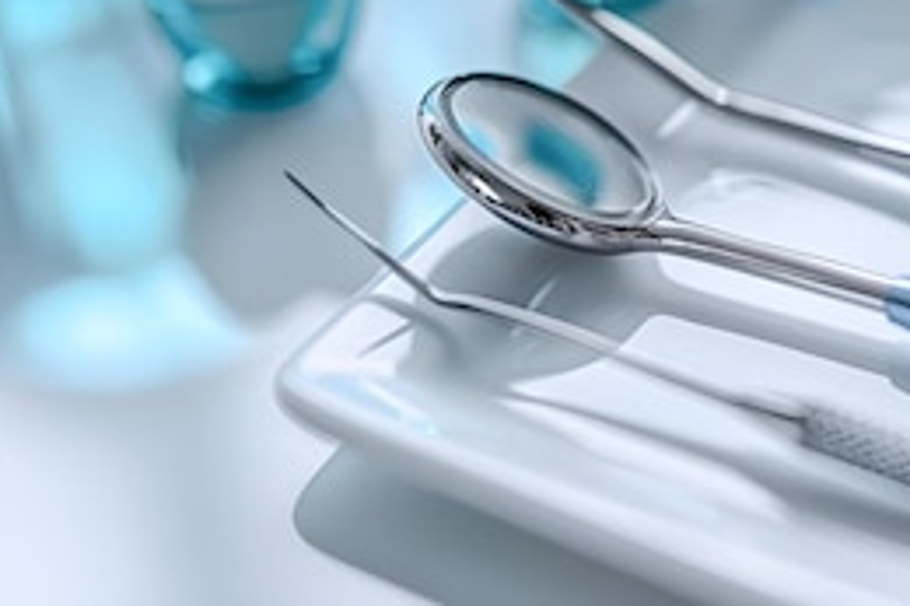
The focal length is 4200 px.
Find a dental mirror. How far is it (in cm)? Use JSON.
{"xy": [540, 162], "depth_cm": 34.4}
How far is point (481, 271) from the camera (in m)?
0.34
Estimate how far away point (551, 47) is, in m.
0.38
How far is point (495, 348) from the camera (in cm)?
33.4
